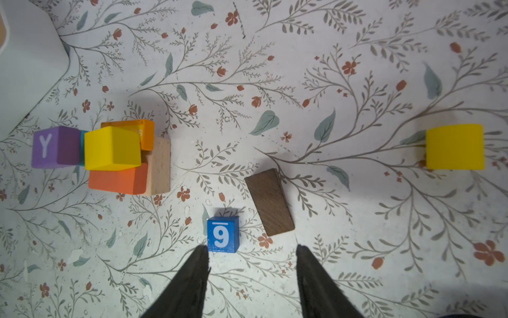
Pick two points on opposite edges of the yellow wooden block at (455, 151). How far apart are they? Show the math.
Actual size ≈ 3.1 cm
Endpoints: (455, 125), (455, 169)
Size in pixels = 169 − 125 = 44 px
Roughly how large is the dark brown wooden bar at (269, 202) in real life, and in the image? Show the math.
Actual size ≈ 6.4 cm
Endpoints: (260, 172), (280, 233)
Size in pixels = √((280 − 260)² + (233 − 172)²) = 64 px
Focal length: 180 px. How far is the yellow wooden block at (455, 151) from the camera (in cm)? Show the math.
Depth = focal length × actual size / size in pixels = 180 × 3.1 / 44 = 12.7 cm
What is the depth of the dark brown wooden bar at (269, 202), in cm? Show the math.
Depth = focal length × actual size / size in pixels = 180 × 6.4 / 64 = 18.0 cm
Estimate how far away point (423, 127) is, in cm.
15.7
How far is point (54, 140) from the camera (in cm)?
13.8
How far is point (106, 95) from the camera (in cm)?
24.7
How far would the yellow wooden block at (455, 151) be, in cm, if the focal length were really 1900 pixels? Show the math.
Depth = focal length × actual size / size in pixels = 1900 × 3.1 / 44 = 133.9 cm
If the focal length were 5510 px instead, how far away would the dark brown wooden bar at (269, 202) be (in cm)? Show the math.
Depth = focal length × actual size / size in pixels = 5510 × 6.4 / 64 = 551.0 cm
